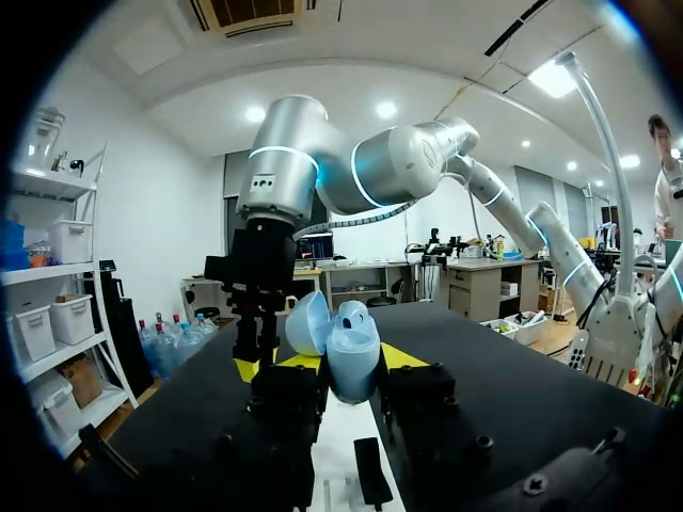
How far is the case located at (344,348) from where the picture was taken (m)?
about 0.097 meters
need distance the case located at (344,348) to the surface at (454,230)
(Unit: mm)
about 3308 millimeters
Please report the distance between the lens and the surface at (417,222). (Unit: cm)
about 300.4 centimeters
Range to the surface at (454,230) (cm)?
about 301.5 centimeters
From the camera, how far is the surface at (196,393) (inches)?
about 9.7 inches
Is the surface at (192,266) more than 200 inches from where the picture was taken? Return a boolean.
false
